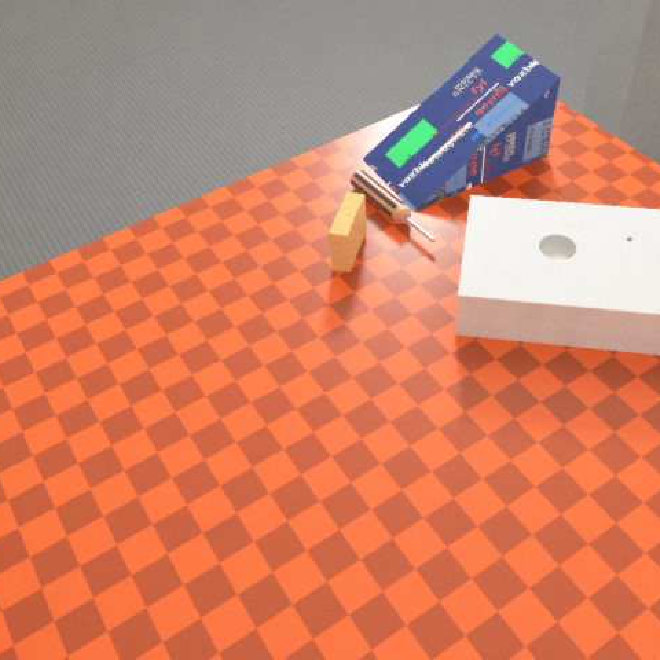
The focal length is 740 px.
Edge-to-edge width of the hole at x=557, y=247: 2.8 cm
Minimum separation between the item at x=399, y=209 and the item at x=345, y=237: 2.1 cm
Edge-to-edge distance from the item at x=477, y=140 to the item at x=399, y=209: 1.0 cm
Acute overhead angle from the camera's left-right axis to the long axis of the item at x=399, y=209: 55°
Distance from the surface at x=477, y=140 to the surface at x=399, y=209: 9.5 cm
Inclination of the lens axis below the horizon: 49°
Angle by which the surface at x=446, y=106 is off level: 29°
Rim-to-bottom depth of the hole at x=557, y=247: 0.8 cm
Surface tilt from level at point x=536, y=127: 90°
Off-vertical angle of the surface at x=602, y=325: 0°
